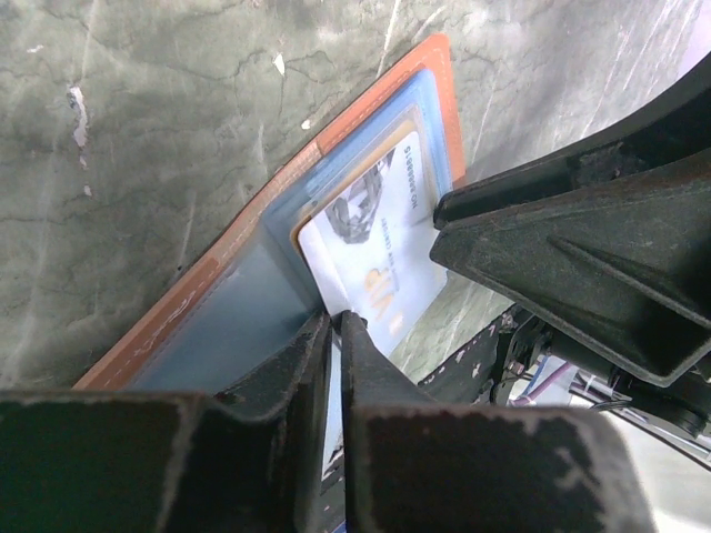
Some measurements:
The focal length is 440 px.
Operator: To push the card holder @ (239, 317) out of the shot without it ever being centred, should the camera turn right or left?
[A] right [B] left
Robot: A
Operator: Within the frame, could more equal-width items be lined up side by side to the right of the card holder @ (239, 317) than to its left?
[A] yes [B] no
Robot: A
